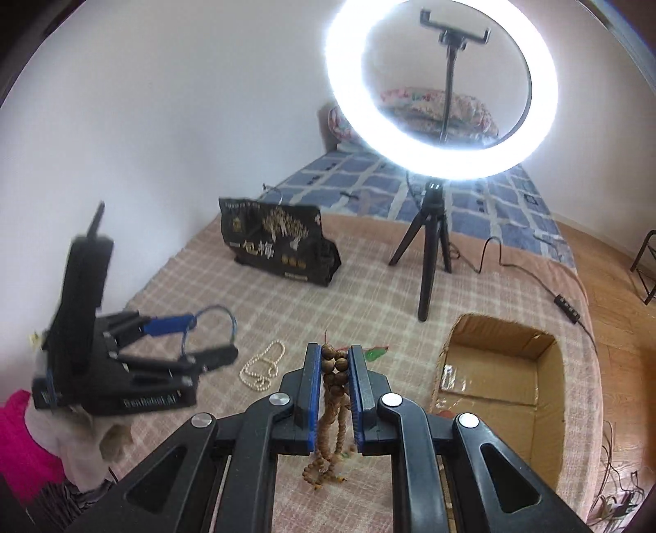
Q1. Camera-to-pixel (493,415) range?
A1. ~24.0 centimeters.

Q2. Give me the depth of pixel (443,430).
A2. ~6.3 centimeters.

Q3. Let me know the depth of pixel (299,396).
A3. ~8.1 centimeters.

Q4. Which lies at a shorter distance from the camera: pixel (534,260) or pixel (195,188)?
A4. Pixel (534,260).

Q5. dist pixel (195,188) to pixel (285,232)?
A5. ~38.0 centimeters.

Q6. Tell me the distance between the camera and pixel (151,417).
A6. ~28.2 centimeters.

Q7. I need the actual distance from pixel (299,396) to pixel (443,430), not the on-screen one.
A7. ~4.9 centimeters.

Q8. How far does pixel (285,232) lie from the point of view of this shot?
A8. ~41.6 centimeters.

